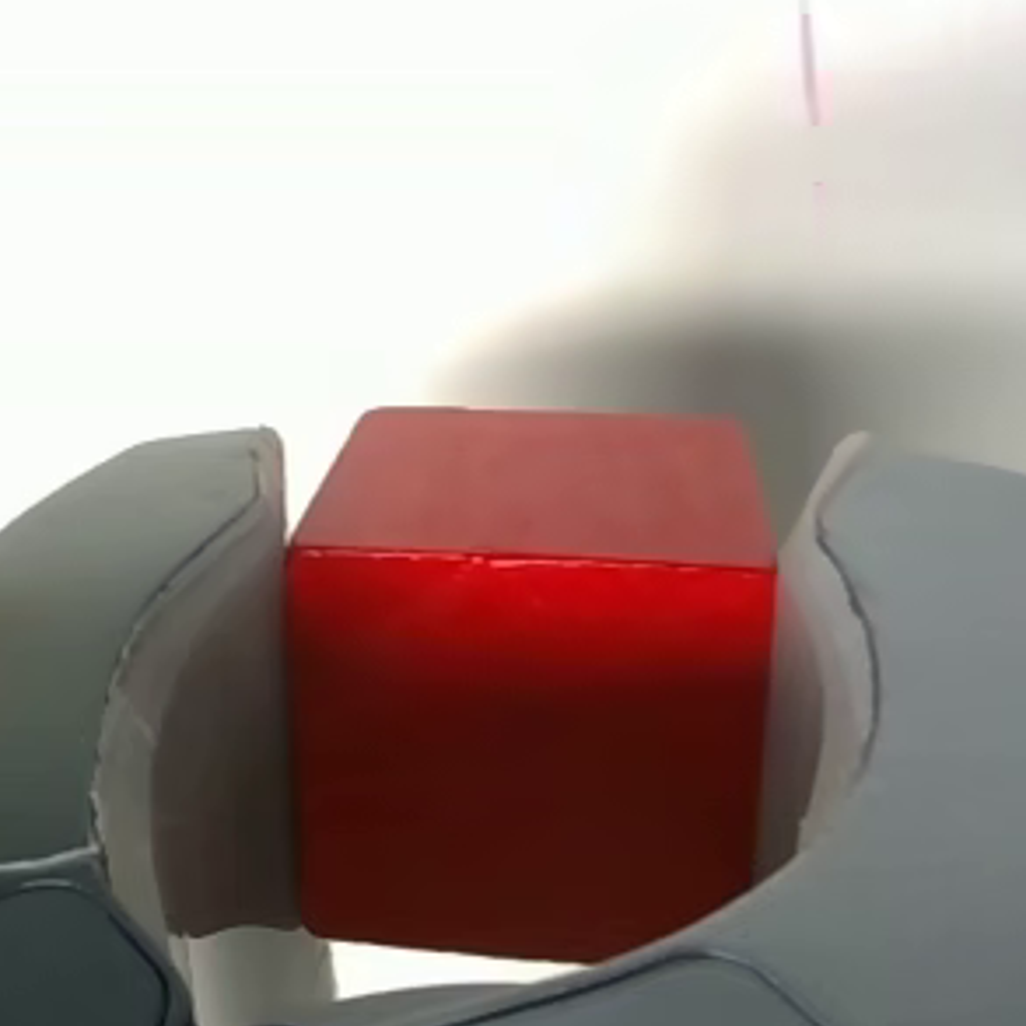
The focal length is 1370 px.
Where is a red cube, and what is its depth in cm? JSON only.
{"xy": [530, 674], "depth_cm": 11.0}
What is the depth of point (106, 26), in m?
0.245
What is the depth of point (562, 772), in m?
0.113
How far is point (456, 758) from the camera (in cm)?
11.4
